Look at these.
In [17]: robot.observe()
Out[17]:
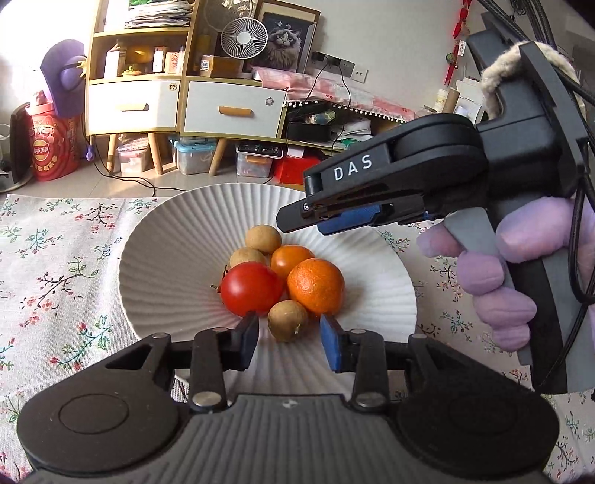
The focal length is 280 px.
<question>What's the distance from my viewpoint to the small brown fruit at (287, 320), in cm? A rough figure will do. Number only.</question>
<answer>16</answer>
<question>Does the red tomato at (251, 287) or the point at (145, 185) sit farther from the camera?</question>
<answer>point at (145, 185)</answer>
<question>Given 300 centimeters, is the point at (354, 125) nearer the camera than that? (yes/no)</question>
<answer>yes</answer>
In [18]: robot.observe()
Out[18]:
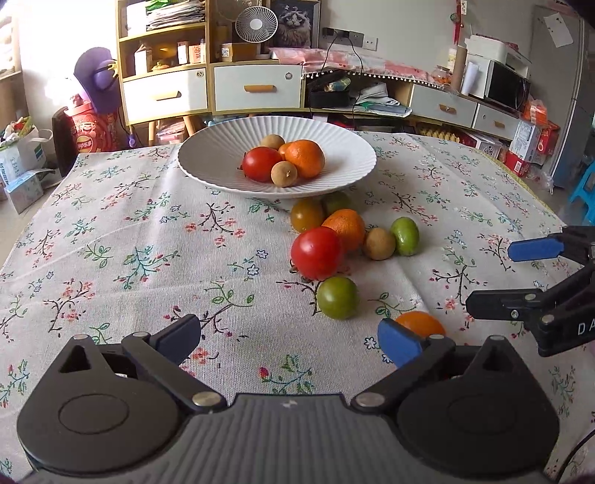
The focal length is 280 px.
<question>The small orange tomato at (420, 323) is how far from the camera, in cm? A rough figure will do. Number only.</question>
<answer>15</answer>
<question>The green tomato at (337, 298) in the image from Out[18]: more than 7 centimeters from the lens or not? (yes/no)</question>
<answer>yes</answer>
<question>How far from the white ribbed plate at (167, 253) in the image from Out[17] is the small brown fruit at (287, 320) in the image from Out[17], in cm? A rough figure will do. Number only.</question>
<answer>10</answer>
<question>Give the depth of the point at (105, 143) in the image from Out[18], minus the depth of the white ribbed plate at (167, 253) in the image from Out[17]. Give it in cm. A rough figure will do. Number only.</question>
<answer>83</answer>
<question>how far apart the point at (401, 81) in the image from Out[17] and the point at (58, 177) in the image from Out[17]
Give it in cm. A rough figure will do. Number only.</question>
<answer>174</answer>
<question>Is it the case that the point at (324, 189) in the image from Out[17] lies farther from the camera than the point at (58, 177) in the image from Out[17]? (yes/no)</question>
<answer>no</answer>
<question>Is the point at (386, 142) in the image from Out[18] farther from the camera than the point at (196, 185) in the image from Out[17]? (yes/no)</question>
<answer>no</answer>
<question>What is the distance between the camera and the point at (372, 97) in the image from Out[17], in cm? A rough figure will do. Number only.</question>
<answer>105</answer>
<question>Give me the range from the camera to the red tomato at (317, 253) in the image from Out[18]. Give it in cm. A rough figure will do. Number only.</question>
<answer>18</answer>
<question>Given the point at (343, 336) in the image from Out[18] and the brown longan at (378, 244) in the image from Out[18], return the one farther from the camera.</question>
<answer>brown longan at (378, 244) in the image from Out[18]</answer>
